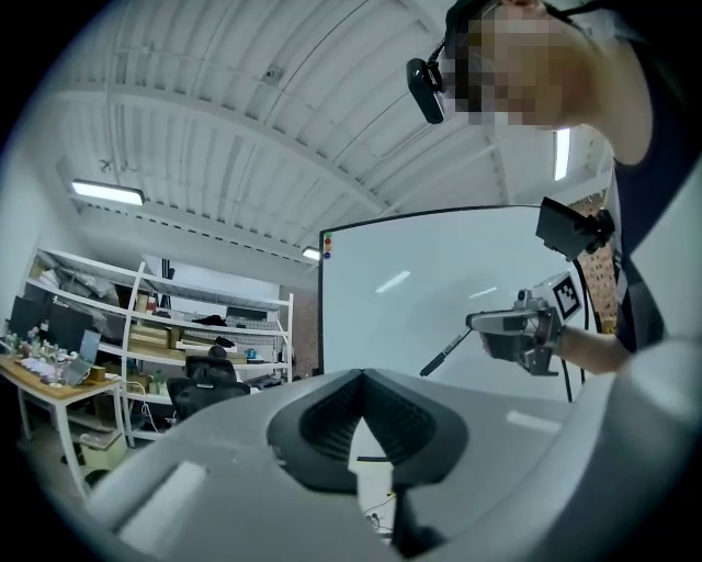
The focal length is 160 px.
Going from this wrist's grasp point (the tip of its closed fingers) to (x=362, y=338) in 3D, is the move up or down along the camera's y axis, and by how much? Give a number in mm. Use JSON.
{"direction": "down", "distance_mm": 122}

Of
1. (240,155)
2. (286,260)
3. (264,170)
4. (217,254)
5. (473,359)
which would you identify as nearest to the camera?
(473,359)

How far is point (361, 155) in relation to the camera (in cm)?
137.4

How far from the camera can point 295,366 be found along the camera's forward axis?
502.5 cm

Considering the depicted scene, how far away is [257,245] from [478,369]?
109.29 inches

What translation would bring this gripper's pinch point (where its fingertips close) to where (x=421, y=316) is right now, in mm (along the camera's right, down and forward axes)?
(205, 48, 397)

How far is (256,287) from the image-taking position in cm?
418.2

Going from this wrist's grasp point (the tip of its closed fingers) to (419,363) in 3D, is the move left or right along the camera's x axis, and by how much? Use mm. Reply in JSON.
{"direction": "right", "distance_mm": 188}

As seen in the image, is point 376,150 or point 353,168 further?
point 353,168

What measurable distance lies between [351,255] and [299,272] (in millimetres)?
2773

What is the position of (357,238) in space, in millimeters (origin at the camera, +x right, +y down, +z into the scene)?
(7, -187, 656)

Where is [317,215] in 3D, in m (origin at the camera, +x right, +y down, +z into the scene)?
(-0.502, -0.925, 2.089)

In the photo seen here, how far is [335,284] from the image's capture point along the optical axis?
2.006 feet

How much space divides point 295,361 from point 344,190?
5307 mm

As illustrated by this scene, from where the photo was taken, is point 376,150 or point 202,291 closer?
point 376,150

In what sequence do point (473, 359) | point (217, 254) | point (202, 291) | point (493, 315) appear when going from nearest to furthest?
point (493, 315) < point (473, 359) < point (202, 291) < point (217, 254)

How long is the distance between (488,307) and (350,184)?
1604mm

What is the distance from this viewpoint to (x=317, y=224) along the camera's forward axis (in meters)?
2.259

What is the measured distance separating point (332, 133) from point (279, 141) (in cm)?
46.7

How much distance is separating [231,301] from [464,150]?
3276mm

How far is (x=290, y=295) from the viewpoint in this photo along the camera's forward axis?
2272 mm

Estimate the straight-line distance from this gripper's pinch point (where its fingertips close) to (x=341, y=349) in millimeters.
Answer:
451

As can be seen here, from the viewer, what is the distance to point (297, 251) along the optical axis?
2.724 metres

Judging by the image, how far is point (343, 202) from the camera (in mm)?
1920

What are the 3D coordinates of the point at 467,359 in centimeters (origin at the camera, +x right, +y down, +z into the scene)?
(34.6, 22.9, 42.9)

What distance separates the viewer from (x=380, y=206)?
6.035ft

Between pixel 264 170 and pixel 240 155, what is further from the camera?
pixel 264 170
